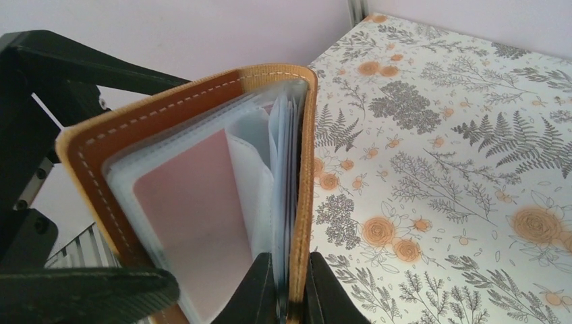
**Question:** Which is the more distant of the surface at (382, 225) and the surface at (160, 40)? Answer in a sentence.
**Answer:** The surface at (160, 40) lies farther out.

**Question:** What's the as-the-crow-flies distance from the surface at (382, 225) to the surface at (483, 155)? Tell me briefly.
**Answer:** 168 millimeters or so.

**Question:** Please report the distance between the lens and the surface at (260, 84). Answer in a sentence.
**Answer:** The surface at (260, 84) sits about 102 millimeters away.

